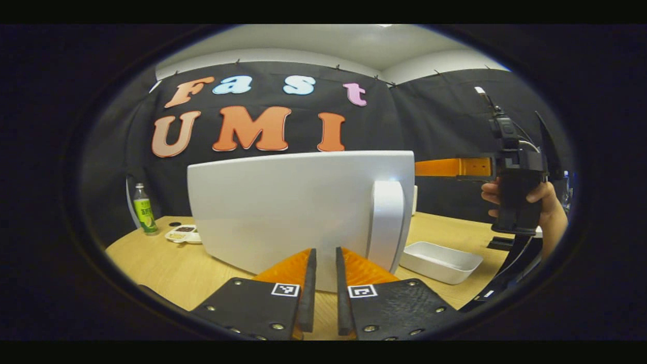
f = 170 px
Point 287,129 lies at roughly 75.9 centimeters from the camera.
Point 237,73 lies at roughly 68.3 centimeters from the camera.
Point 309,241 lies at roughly 16.0 centimeters from the camera.
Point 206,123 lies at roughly 63.5 centimeters from the camera.
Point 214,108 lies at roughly 64.5 centimeters from the camera.
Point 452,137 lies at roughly 81.7 centimeters from the camera.
